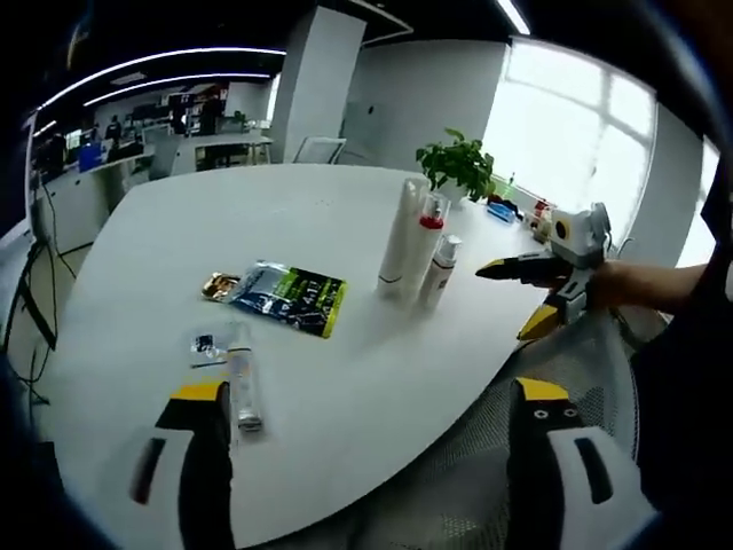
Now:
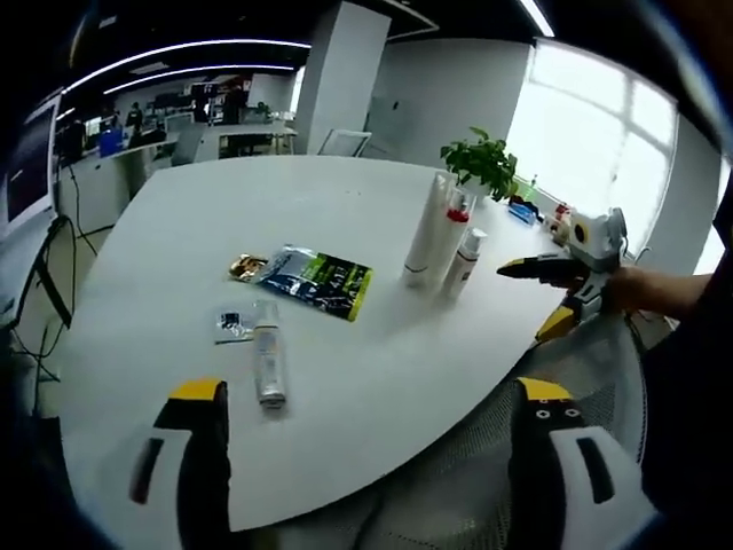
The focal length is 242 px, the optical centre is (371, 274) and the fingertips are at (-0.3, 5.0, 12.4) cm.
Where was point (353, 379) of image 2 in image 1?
[330, 397]
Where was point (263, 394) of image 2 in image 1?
[239, 418]
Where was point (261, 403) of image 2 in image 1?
[239, 427]
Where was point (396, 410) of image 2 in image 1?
[377, 425]
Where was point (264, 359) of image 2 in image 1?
[238, 382]
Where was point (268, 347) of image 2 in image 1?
[241, 371]
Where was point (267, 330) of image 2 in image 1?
[239, 353]
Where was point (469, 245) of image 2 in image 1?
[444, 252]
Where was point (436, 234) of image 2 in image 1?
[410, 242]
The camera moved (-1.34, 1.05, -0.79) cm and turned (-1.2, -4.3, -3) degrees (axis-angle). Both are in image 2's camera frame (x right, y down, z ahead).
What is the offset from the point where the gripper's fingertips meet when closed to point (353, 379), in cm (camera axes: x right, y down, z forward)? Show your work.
Same point in image 1: (330, 397)
Lens distortion: too large to triangulate
Depth ~ 24.3 cm
Right of the camera ~ -1.9 cm
Down from the camera ~ 11.3 cm
From the fingertips = (right, down, depth) - fingertips = (-1.9, 11.3, 24.3) - (-0.3, 5.0, 12.4) = (-1.6, 6.3, 11.9) cm
Is that point where the fingertips would close? no
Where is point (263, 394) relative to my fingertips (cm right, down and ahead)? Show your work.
Same point in image 1: (239, 418)
Lens distortion: too large to triangulate
Depth ~ 18.1 cm
Right of the camera ~ -9.5 cm
Down from the camera ~ 10.7 cm
From the fingertips = (right, down, depth) - fingertips = (-9.5, 10.7, 18.1) - (-0.3, 5.0, 12.4) = (-9.2, 5.7, 5.7) cm
Is that point where the fingertips would close? no
